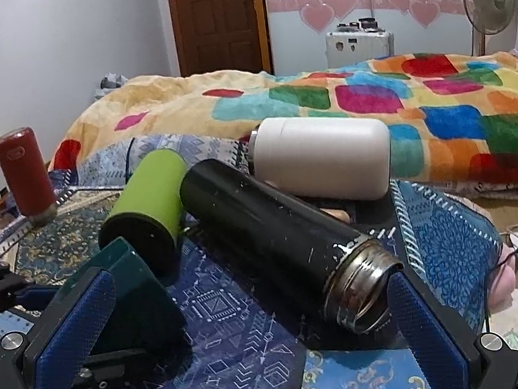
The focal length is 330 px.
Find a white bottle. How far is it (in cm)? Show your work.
Location: (307, 157)
Endpoints: (248, 156), (389, 159)
Apparent size = √((389 - 248)² + (159 - 156)²) = 141 px
Real size ≈ 13.5 cm
Depth = focal length × real size / apparent size = 330 × 13.5 / 141 = 31.6 cm
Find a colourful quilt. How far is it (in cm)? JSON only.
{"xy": [491, 118], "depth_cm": 58.1}
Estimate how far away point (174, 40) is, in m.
2.675
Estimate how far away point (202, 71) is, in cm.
276.3
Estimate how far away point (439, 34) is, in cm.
167.7
